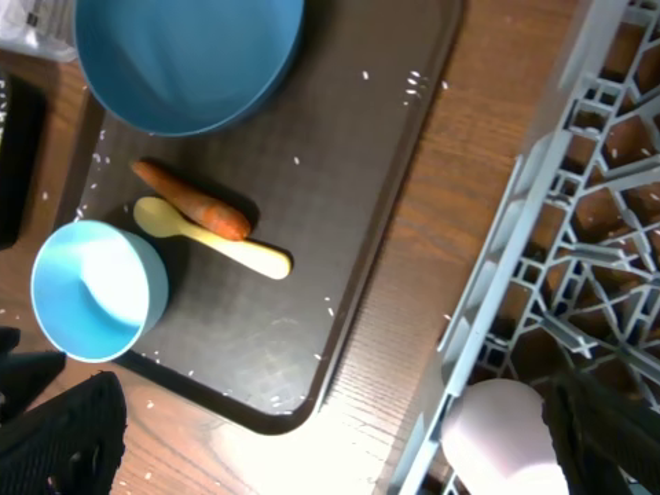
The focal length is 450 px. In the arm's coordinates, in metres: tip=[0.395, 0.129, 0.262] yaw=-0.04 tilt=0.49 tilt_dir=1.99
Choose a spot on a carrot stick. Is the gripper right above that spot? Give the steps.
Carrot stick: at (208, 211)
Where the gripper would land: (407, 292)
Gap right in the image ≈ -0.159 m
Gap up in the image ≈ 0.065 m
Image right, in the arm's axes = (cos(yaw), sin(yaw)) = (cos(-0.04), sin(-0.04)) = (0.999, -0.040)
Image up, in the arm's axes = (-sin(yaw), cos(yaw)) = (0.040, 0.999)
Move = gap right × image right + gap up × image up = -0.159 × (0.999, -0.040) + 0.065 × (0.040, 0.999) = (-0.156, 0.071) m
New position = tip + move = (0.395, 0.129) + (-0.156, 0.071) = (0.239, 0.200) m
Length of the move = √((-0.156)² + 0.071²) = 0.171 m
Lined up (within 0.02 m)? 0.171 ≥ 0.02, so no
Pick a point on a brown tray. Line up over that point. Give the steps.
Brown tray: at (305, 165)
Where the gripper would land: (407, 292)
Gap right in the image ≈ -0.082 m
Gap up in the image ≈ 0.103 m
Image right, in the arm's axes = (cos(yaw), sin(yaw)) = (cos(-0.04), sin(-0.04)) = (0.999, -0.040)
Image up, in the arm's axes = (-sin(yaw), cos(yaw)) = (0.040, 0.999)
Move = gap right × image right + gap up × image up = -0.082 × (0.999, -0.040) + 0.103 × (0.040, 0.999) = (-0.078, 0.106) m
New position = tip + move = (0.395, 0.129) + (-0.078, 0.106) = (0.317, 0.235) m
Length of the move = √((-0.078)² + 0.106²) = 0.132 m
Lined up before moving (within 0.02 m)? 0.132 ≥ 0.02, so no
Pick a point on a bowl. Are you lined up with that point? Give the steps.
Bowl: at (101, 283)
Where the gripper would land: (407, 292)
Gap right in the image ≈ -0.283 m
Gap up in the image ≈ 0.001 m
Image right, in the arm's axes = (cos(yaw), sin(yaw)) = (cos(-0.04), sin(-0.04)) = (0.999, -0.040)
Image up, in the arm's axes = (-sin(yaw), cos(yaw)) = (0.040, 0.999)
Move = gap right × image right + gap up × image up = -0.283 × (0.999, -0.040) + 0.001 × (0.040, 0.999) = (-0.283, 0.012) m
New position = tip + move = (0.395, 0.129) + (-0.283, 0.012) = (0.112, 0.141) m
Length of the move = √((-0.283)² + 0.012²) = 0.283 m
Lined up (within 0.02 m)? 0.283 ≥ 0.02, so no
